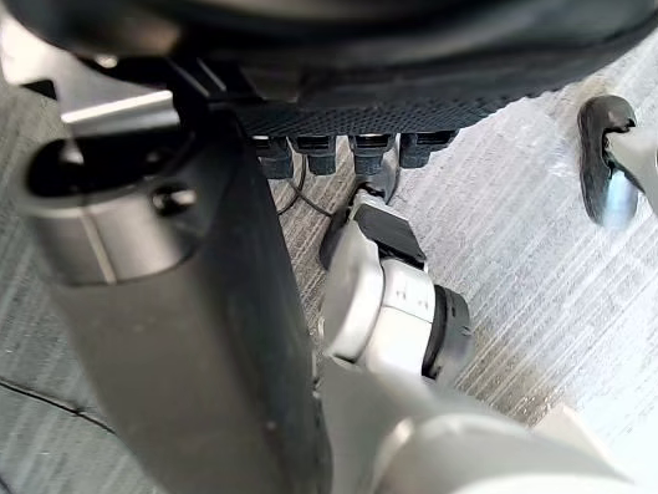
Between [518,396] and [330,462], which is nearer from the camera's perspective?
[330,462]

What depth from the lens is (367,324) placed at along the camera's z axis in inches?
9.92

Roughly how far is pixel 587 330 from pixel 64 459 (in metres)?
0.959

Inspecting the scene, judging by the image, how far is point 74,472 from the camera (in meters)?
0.702

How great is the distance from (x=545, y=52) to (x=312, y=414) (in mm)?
73

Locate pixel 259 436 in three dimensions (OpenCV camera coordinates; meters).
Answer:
(-0.011, 0.029, 0.058)

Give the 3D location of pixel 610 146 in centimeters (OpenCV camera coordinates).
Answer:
(38.2, -13.7, 49.5)

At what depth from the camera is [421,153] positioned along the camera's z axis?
0.127 m

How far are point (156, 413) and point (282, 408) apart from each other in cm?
2.0

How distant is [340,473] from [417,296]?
162mm

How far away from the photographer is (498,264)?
61.6 centimetres

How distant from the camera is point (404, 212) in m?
0.596

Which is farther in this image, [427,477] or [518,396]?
[518,396]

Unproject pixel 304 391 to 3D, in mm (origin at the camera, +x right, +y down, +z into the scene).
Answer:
(-5, 27, 70)

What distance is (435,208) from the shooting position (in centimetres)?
59.2

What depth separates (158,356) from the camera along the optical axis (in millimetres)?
48

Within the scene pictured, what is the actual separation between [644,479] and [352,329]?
869 mm

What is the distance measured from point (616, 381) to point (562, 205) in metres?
0.354

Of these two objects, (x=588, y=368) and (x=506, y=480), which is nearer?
(x=506, y=480)

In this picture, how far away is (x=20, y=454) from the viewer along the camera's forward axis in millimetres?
698

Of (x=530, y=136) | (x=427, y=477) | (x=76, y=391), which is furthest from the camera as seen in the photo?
(x=76, y=391)

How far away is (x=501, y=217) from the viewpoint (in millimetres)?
595

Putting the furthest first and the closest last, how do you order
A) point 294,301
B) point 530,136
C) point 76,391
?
point 76,391 > point 530,136 > point 294,301
